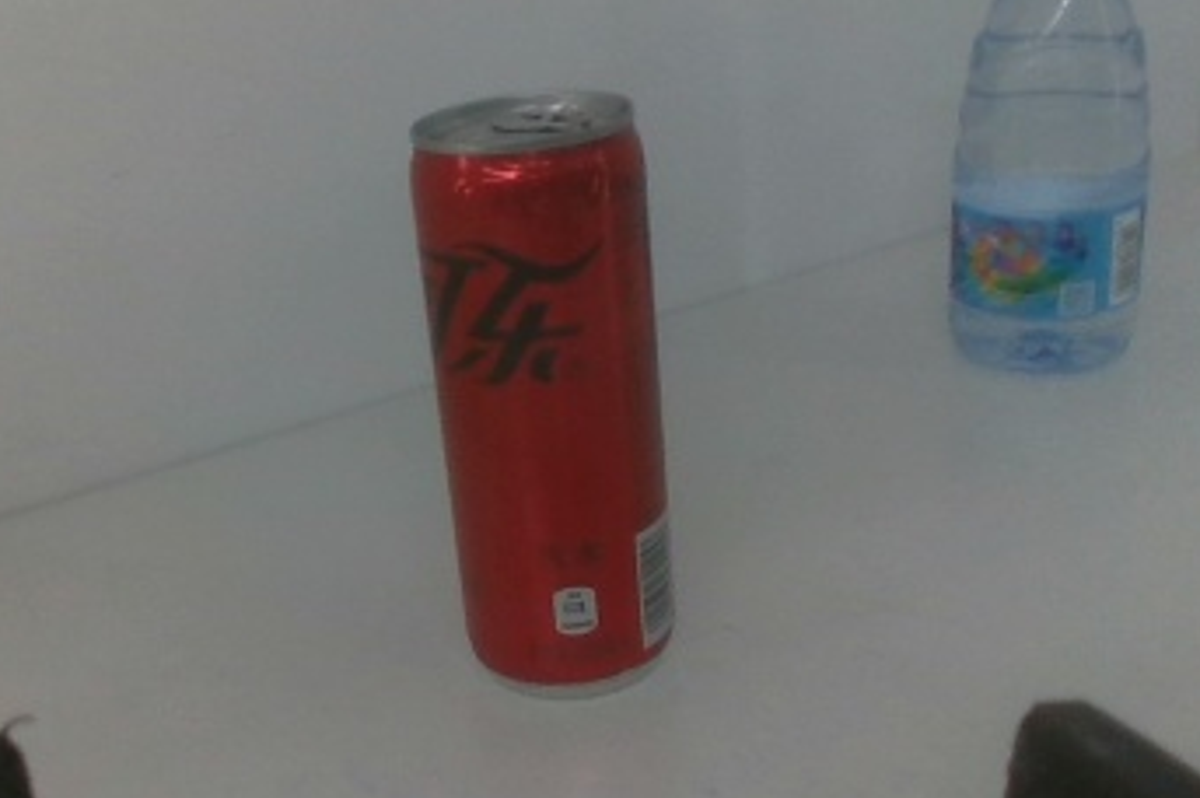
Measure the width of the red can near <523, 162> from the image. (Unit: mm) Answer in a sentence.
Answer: It's about 54 mm across.
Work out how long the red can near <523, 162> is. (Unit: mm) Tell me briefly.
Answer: 153 mm.
